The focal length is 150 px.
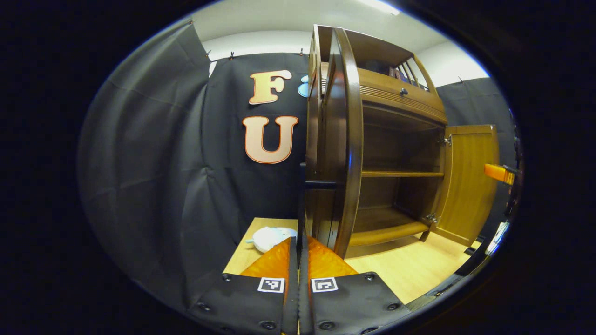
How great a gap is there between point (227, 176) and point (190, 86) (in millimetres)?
683

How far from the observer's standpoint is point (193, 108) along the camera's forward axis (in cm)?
64.1

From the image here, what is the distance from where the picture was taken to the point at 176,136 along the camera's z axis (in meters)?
0.569

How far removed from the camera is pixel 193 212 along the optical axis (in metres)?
0.650

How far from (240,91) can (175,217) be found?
34.64 inches

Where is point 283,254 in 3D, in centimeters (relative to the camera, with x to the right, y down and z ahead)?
(-1.1, 7.8, 10.1)

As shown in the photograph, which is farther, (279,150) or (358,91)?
(279,150)

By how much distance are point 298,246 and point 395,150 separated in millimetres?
738

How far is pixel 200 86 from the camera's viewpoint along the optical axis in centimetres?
64.7

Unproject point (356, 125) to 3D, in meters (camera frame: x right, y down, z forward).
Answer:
(0.056, -0.047, 0.127)

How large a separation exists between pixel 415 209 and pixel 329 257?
603 mm

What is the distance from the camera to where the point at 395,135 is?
61.7 cm

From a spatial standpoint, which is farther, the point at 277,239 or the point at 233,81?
the point at 233,81

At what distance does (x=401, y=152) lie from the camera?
63.3 centimetres

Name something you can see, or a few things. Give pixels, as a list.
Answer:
- white plush toy (270, 236)

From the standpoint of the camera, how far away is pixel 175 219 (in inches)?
21.49

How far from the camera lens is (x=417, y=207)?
0.446m

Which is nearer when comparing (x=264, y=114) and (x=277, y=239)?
(x=277, y=239)
